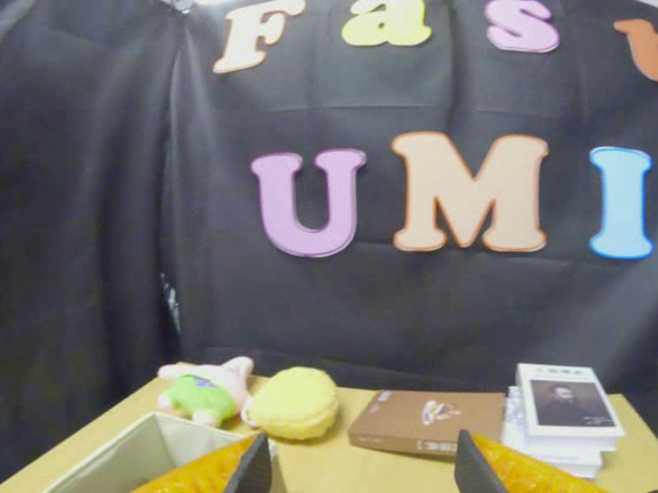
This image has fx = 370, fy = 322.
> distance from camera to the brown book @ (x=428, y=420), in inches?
Estimated at 22.2 inches.
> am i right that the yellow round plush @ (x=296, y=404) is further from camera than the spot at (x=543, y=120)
No
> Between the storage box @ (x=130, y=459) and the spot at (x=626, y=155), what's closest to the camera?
The storage box @ (x=130, y=459) is in front.
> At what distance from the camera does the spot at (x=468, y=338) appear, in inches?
It's about 34.6 inches away.
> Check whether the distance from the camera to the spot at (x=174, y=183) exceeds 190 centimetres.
No
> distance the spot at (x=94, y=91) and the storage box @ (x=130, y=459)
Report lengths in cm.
~94.2 centimetres
